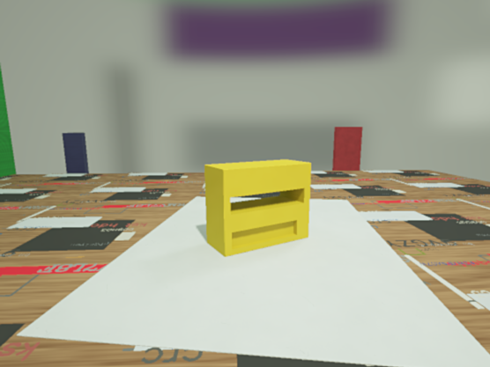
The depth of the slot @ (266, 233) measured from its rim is 0.007 m.
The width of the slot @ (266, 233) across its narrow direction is 0.018 m.
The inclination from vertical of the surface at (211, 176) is 0 degrees.
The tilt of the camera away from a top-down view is 80 degrees.
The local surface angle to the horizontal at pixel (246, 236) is 90 degrees.
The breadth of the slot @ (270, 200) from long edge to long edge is 0.018 m.
